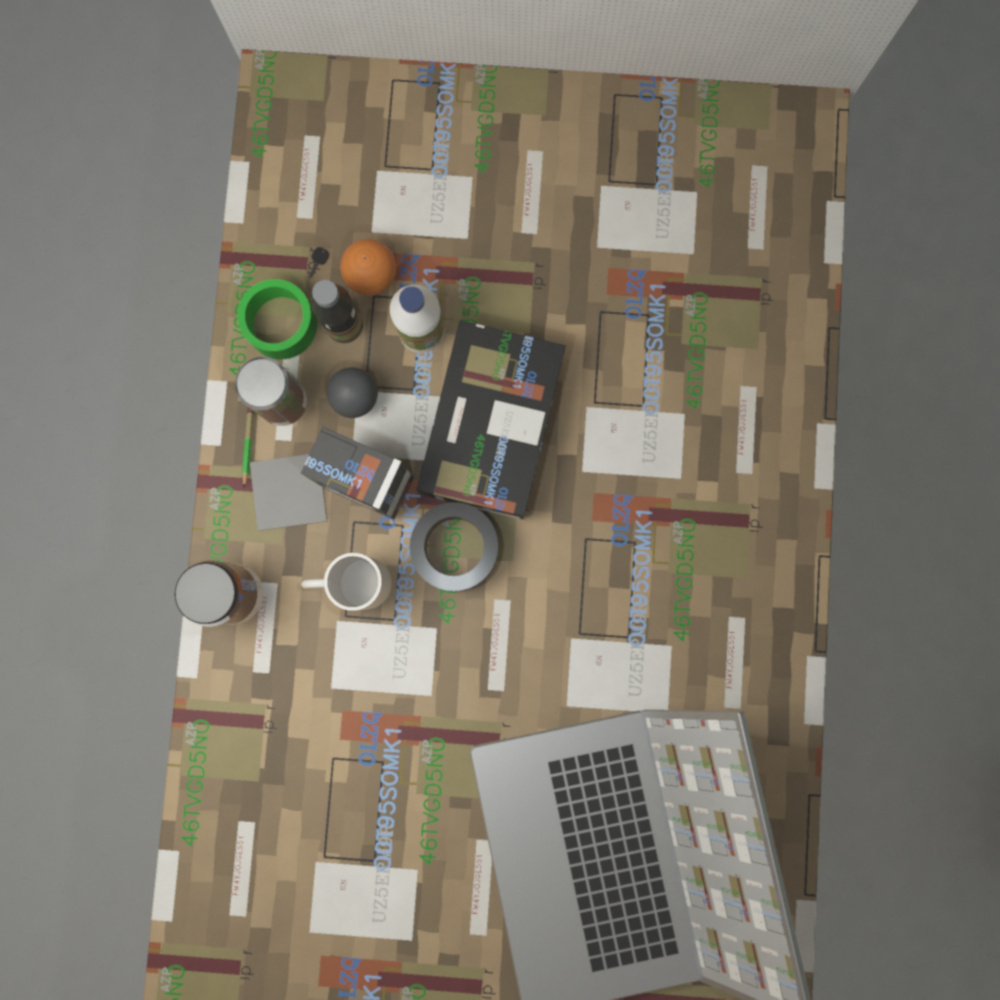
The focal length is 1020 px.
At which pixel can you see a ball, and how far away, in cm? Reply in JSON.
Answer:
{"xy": [352, 392], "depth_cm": 130.1}

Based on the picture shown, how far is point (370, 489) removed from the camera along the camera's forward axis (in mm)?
1190

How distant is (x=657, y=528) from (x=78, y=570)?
144.1cm

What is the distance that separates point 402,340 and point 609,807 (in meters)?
0.659

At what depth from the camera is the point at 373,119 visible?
1406mm

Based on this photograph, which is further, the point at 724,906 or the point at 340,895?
the point at 340,895

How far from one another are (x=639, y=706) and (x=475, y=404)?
1.456ft

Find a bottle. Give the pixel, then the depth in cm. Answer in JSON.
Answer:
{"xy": [417, 318], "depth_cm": 125.3}

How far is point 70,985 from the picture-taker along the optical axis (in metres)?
2.146

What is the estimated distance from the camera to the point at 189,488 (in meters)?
2.249

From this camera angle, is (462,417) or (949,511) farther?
(949,511)

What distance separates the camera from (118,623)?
2.221m

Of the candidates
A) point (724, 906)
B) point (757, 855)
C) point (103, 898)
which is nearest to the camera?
point (757, 855)

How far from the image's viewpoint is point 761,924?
1.142 m

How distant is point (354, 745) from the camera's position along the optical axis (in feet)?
4.334

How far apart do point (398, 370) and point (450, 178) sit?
0.276 meters

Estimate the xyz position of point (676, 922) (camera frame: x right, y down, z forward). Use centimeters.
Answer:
(22.2, 53.1, 128.4)

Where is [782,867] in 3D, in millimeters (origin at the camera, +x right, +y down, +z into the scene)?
(360, 468, 1301)

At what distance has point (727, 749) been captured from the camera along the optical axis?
115.1 cm
